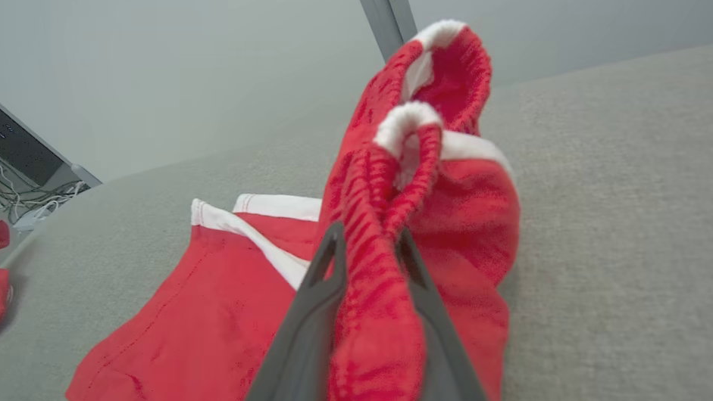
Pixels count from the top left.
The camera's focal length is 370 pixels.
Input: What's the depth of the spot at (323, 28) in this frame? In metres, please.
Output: about 0.564 metres
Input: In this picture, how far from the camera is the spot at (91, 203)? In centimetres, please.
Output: about 47.6 centimetres
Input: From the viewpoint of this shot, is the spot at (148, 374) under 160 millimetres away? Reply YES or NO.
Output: NO
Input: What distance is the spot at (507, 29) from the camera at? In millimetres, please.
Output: about 496 millimetres
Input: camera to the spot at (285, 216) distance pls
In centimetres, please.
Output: about 25.4 centimetres
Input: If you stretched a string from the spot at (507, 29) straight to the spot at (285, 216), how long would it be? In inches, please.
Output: about 16.8 inches
